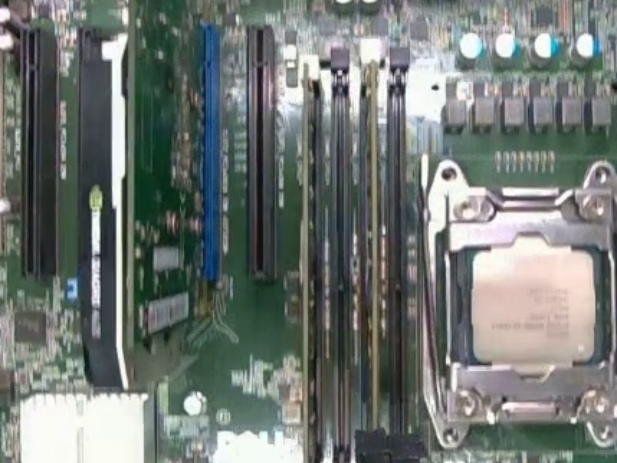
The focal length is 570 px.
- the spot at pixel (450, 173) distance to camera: 8 in.
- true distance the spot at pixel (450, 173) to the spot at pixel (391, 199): 1 in.
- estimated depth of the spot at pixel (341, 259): 8 in.
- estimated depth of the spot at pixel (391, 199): 8 in.
